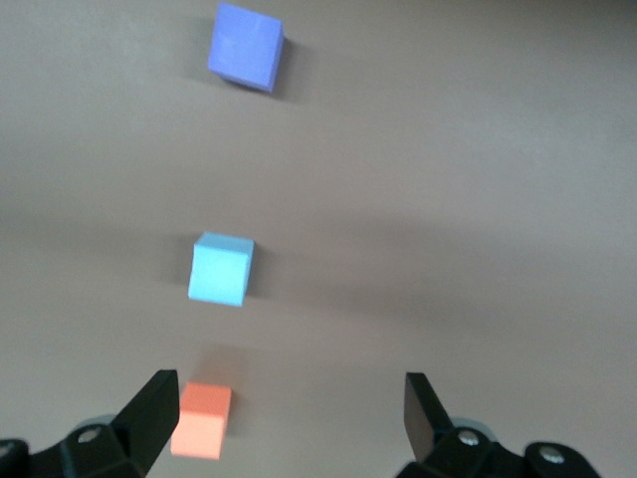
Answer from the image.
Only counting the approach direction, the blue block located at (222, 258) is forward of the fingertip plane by 26.1 centimeters.
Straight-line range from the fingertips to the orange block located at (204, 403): 39.0 centimeters.
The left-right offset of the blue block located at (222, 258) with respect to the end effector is 9.4 centimeters to the left.
